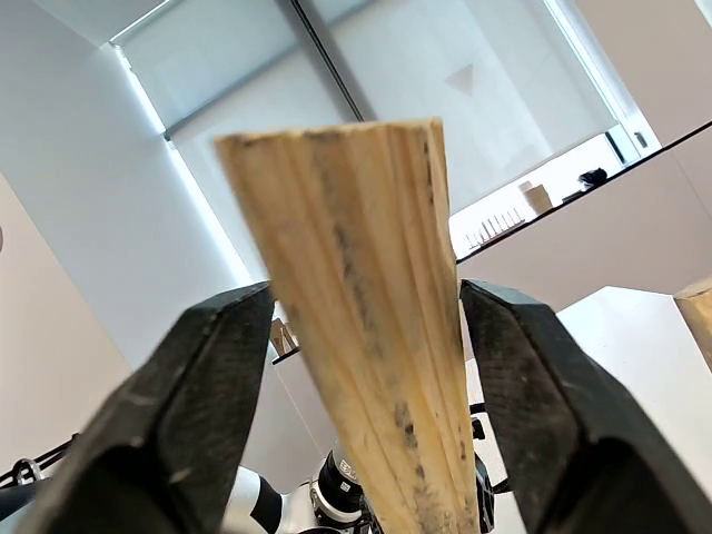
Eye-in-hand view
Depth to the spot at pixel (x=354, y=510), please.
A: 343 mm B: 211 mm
A
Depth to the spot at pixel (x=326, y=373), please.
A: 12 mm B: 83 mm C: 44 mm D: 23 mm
B
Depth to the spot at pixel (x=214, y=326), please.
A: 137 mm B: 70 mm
B
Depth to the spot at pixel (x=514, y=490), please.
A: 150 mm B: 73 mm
B
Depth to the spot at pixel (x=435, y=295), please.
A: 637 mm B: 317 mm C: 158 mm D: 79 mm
D
